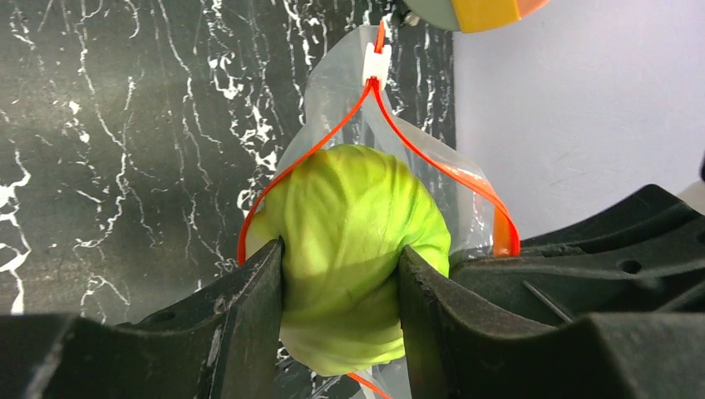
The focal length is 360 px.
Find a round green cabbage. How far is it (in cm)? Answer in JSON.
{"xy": [351, 208], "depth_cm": 13.1}
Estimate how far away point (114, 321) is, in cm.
29.2
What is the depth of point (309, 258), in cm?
12.8
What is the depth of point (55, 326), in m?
0.034
